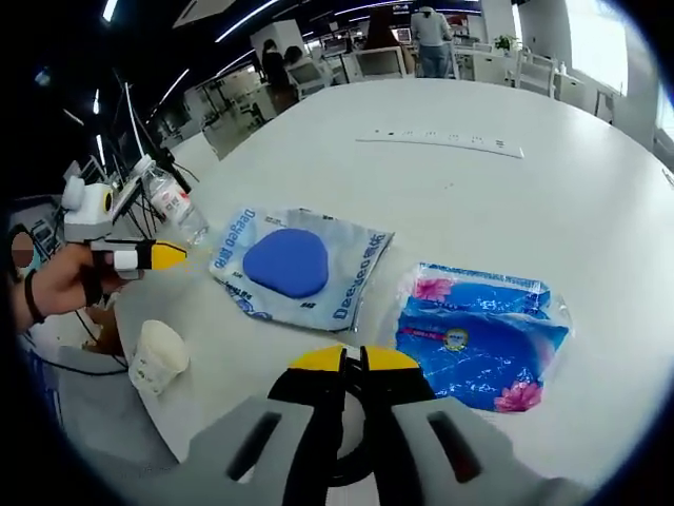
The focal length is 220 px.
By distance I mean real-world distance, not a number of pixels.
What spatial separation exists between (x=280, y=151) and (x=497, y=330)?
1.621ft

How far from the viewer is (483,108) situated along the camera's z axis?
0.379 meters

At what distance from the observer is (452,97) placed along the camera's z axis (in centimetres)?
45.1

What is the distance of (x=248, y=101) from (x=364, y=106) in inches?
176.09

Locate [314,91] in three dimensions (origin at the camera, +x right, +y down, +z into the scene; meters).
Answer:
(-0.400, -1.974, 2.294)

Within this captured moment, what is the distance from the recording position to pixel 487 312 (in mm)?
125

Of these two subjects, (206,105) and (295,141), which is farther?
(206,105)

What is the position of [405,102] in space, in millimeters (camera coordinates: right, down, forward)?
(154, -370, 469)

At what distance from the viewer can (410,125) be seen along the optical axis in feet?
1.209

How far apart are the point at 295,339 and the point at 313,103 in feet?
2.570

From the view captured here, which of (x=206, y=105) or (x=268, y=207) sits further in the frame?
(x=206, y=105)

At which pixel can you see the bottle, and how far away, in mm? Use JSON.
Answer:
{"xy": [170, 206], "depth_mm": 252}

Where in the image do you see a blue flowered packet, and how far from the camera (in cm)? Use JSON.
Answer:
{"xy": [484, 338], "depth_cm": 12.6}

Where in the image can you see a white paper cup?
[158,357]

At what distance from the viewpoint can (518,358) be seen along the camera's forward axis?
0.109 metres

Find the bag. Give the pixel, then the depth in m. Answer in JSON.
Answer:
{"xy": [290, 265], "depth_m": 0.218}

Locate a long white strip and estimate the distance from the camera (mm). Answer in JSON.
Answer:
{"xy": [437, 141], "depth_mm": 313}

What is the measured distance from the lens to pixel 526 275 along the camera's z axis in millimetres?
151

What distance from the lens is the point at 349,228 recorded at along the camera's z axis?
22.6 cm

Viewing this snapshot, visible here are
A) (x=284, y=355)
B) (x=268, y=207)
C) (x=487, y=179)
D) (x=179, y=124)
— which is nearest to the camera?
(x=284, y=355)

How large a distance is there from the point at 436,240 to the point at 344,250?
89mm

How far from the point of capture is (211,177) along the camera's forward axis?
1.651 feet
